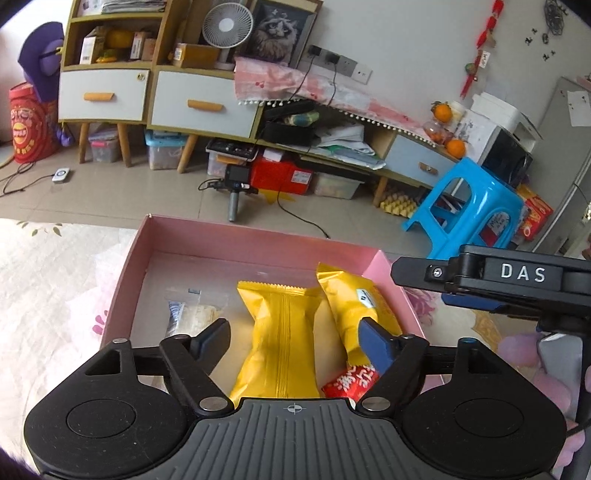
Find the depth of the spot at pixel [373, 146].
approx. 111.8 centimeters

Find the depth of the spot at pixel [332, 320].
approx. 24.9 centimeters

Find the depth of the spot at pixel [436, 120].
approx. 119.2 centimeters

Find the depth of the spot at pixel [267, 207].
approx. 98.8 centimeters

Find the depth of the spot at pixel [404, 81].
approx. 111.1 centimeters

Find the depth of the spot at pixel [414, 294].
approx. 33.6 centimeters

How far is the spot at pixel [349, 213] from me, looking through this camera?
approx. 115.7 centimeters

